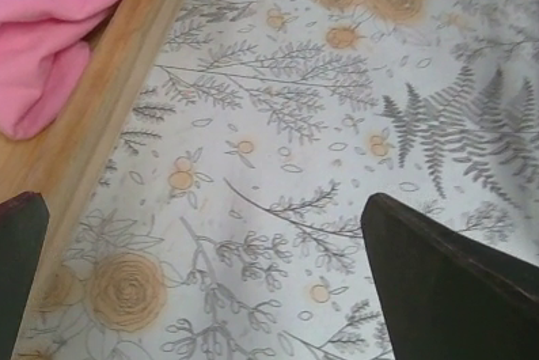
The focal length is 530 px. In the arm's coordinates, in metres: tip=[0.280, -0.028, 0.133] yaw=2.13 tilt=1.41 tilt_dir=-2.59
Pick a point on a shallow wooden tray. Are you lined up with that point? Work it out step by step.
Shallow wooden tray: pixel (118, 98)
Spot straight below the gripper: (192, 308)
Error right in the image ≈ -0.042 m
Error up in the image ≈ 0.099 m
Image right, in the arm's axes = (cos(yaw), sin(yaw)) = (cos(2.13), sin(2.13)) = (-0.531, 0.848)
Image up, in the arm's axes = (-sin(yaw), cos(yaw)) = (-0.848, -0.531)
Move = error right * image right + error up * image up = -0.042 * (-0.531, 0.848) + 0.099 * (-0.848, -0.531) = (-0.062, -0.088) m
Goal = tip + move = (0.280, -0.028) + (-0.062, -0.088) = (0.218, -0.116) m
Length of the move = sqrt((-0.062)^2 + (-0.088)^2) = 0.108 m
Lined up (within 0.02 m)? 0.108 >= 0.02, so no
